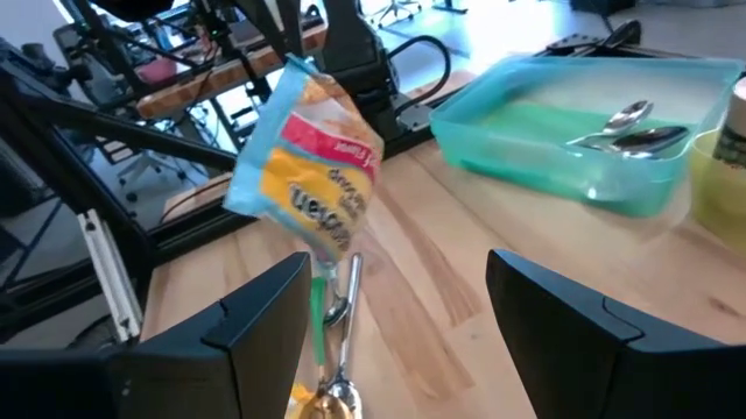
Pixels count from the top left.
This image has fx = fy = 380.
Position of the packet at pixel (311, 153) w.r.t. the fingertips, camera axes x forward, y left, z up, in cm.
(10.1, 4.4, 4.8)
